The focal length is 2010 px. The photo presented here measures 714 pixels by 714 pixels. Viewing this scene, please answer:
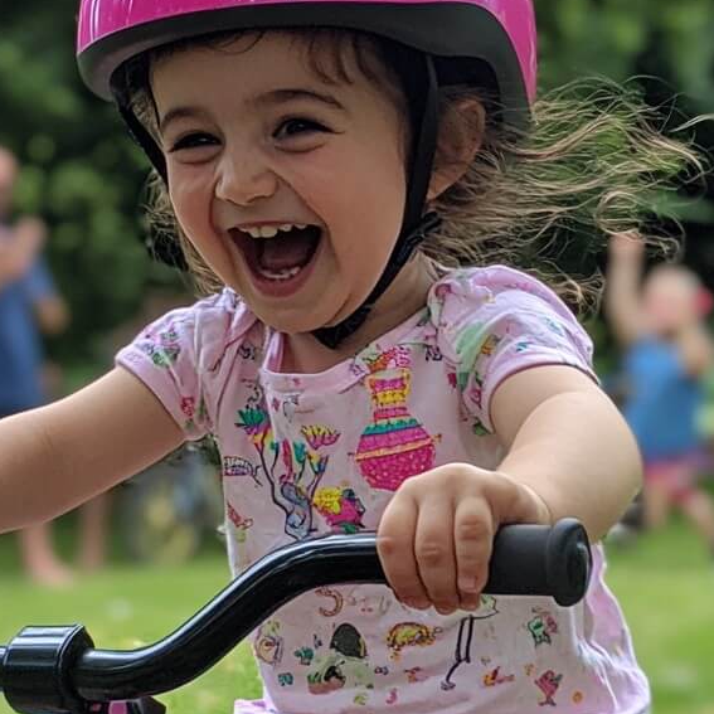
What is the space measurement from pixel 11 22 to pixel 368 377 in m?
12.1

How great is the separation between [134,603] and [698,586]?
105 inches

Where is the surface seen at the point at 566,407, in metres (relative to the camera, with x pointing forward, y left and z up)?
(1.96, -0.20, -0.05)

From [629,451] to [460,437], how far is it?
0.91 ft

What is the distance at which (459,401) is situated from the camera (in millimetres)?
2183

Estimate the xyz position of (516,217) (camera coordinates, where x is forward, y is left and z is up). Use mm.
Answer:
(2471, -197, 172)

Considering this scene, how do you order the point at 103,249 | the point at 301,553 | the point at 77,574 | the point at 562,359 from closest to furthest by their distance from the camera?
1. the point at 301,553
2. the point at 562,359
3. the point at 77,574
4. the point at 103,249

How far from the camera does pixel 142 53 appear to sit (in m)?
2.27

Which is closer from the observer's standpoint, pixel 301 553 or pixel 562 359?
pixel 301 553

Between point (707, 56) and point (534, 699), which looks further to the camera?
point (707, 56)

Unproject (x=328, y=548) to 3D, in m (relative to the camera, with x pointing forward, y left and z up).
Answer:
(1.60, 0.02, -0.15)

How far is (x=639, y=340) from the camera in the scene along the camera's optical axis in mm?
12016

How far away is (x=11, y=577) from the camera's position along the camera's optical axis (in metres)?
10.5

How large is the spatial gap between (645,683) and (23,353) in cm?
761

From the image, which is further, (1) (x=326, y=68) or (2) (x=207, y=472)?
(2) (x=207, y=472)

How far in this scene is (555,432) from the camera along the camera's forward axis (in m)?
1.90

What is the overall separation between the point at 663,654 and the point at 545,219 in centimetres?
483

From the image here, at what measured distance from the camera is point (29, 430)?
230 cm

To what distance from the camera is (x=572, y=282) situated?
2.57m

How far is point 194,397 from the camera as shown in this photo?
238 cm

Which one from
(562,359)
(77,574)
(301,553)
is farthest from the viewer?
(77,574)

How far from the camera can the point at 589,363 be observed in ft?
7.12

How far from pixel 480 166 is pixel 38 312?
7.66 m
